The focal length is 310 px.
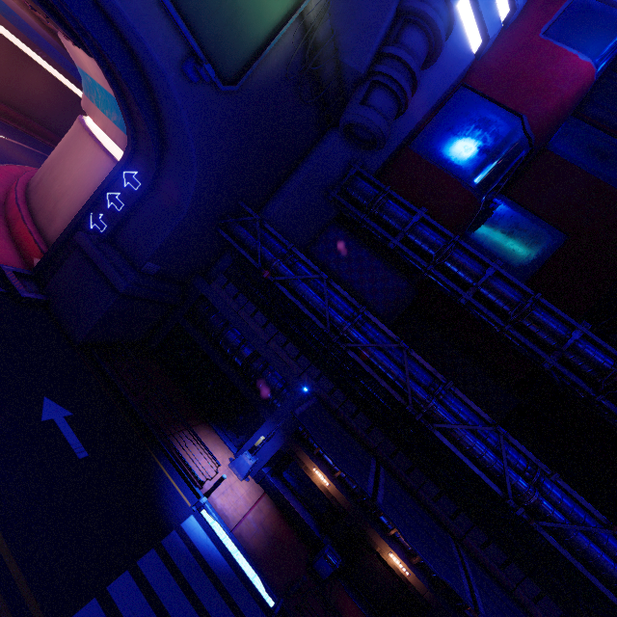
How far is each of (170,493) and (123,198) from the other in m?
14.3

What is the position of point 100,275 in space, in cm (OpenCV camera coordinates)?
(-1031, -165, 1530)

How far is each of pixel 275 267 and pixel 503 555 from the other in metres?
16.7

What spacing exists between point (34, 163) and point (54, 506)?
124 ft

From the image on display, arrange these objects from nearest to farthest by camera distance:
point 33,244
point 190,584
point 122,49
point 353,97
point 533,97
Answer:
1. point 190,584
2. point 122,49
3. point 353,97
4. point 33,244
5. point 533,97

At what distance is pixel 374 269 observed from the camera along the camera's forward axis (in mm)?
19641

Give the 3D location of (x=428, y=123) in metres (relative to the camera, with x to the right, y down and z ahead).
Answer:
(8.15, -12.53, 20.94)

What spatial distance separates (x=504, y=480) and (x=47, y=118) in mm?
62114

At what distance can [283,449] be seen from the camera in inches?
637

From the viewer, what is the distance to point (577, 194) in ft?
81.8

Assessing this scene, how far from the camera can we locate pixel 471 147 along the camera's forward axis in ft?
65.7

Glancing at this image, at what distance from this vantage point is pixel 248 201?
17.9 meters

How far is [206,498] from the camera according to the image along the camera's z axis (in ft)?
43.2

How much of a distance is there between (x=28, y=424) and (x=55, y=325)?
21.2 ft

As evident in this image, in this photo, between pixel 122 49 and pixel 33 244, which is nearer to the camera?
pixel 122 49

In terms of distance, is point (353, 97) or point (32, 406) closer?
point (32, 406)

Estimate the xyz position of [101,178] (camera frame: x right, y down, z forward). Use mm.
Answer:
(-11793, -7395, 17594)

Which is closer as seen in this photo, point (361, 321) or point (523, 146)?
point (361, 321)

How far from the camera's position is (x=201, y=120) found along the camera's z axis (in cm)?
1240

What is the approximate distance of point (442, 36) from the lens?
14805 mm

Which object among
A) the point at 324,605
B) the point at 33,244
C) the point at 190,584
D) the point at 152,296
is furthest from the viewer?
the point at 33,244

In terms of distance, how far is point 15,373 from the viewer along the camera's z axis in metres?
11.7

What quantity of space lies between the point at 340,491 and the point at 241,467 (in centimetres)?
513
